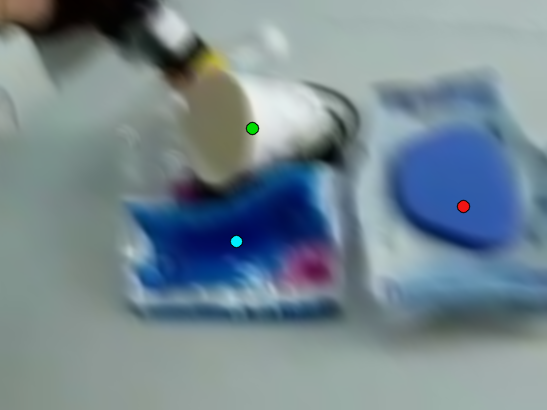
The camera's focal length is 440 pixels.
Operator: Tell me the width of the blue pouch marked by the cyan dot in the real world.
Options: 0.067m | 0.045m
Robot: 0.067m
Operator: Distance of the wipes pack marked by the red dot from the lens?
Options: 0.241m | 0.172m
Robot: 0.241m
